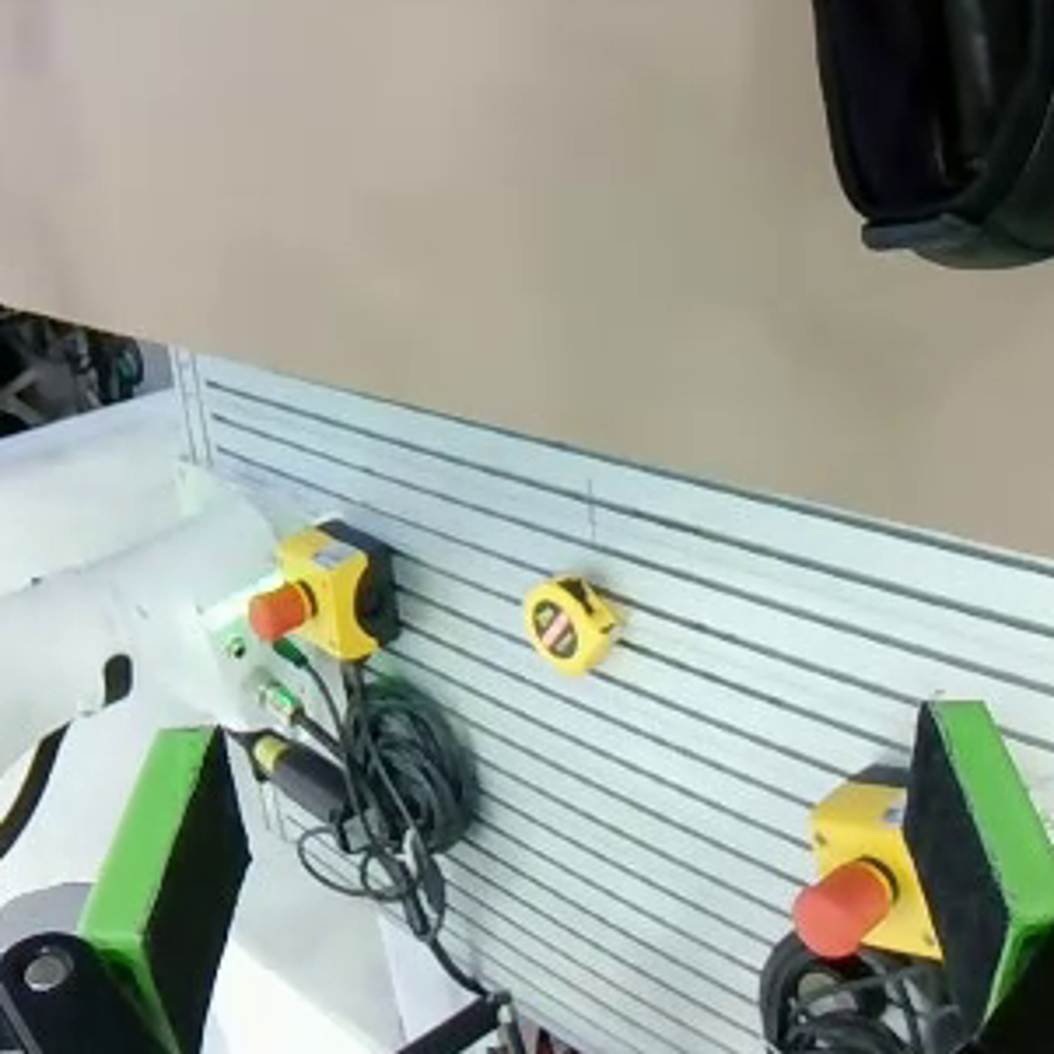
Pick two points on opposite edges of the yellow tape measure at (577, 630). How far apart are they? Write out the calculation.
Real size ≈ 6.1 cm
Edge pixels: (535, 588), (605, 657)
Size in the image = √((605 - 535)² + (657 - 588)²) = 98 px
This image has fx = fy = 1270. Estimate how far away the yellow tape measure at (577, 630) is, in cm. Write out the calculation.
Distance = focal length · real size / size in the image = 1270 · 6.1 / 98 = 79.1 cm
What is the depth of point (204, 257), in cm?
72.5
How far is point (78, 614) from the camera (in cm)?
91.5
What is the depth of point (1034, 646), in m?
0.546
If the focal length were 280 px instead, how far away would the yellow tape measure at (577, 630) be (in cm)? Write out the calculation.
Distance = focal length · real size / size in the image = 280 · 6.1 / 98 = 17.4 cm
